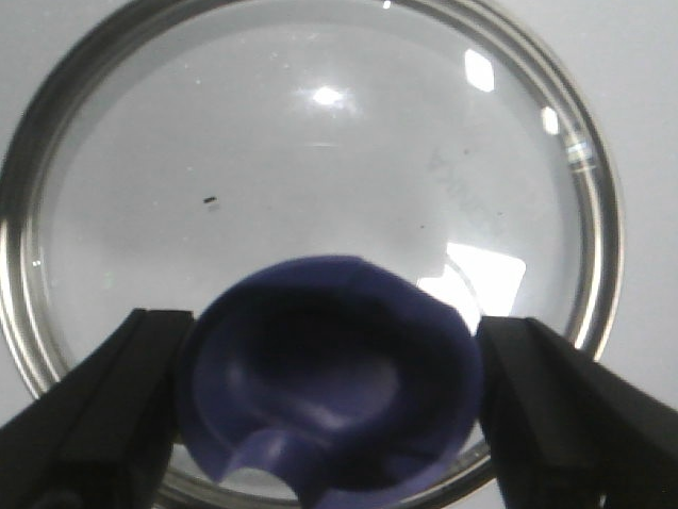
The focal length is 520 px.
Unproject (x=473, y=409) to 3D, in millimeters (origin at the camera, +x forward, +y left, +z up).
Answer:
(110, -28, -32)

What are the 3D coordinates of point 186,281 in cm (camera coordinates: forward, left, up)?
(15.7, 4.6, -0.8)

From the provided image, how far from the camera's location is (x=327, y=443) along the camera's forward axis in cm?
11.4

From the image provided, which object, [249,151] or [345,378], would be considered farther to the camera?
[249,151]

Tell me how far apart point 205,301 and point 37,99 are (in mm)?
71

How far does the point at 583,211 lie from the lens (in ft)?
0.520

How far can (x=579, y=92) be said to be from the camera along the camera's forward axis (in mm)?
145

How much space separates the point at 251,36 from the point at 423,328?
3.45 inches

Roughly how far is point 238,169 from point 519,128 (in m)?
0.081

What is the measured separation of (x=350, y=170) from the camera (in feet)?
0.492

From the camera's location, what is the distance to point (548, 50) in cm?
14.1

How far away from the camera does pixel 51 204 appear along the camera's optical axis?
5.76 inches

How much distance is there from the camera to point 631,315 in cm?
17.5

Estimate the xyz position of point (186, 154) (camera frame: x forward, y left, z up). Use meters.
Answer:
(0.145, 0.042, 0.028)

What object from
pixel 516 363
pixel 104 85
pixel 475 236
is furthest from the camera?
pixel 475 236

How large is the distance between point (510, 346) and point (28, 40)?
137mm

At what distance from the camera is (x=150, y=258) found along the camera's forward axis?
0.505ft

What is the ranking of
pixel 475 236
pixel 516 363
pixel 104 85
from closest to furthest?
pixel 516 363 < pixel 104 85 < pixel 475 236

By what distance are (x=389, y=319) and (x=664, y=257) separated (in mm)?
114

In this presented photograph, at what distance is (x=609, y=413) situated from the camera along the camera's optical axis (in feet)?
0.256

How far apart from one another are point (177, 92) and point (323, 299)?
7.5 centimetres

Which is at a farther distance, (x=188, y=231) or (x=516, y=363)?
(x=188, y=231)

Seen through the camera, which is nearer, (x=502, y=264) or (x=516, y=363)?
(x=516, y=363)
